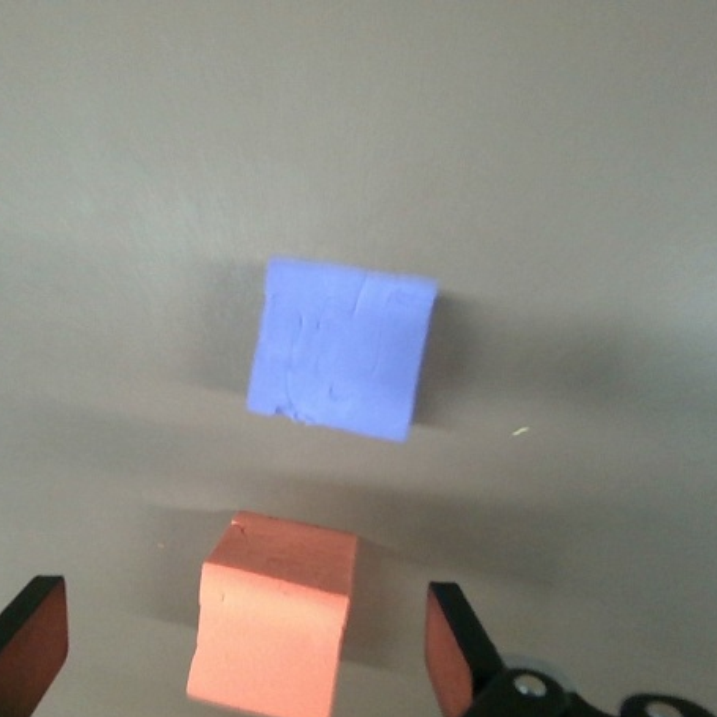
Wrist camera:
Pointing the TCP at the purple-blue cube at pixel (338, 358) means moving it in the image up.
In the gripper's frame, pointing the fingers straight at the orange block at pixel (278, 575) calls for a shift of 0.7 cm to the right and 2.1 cm down.
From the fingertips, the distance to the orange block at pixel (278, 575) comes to 8.1 cm.
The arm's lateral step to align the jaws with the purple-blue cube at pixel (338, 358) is 3.0 cm to the right.
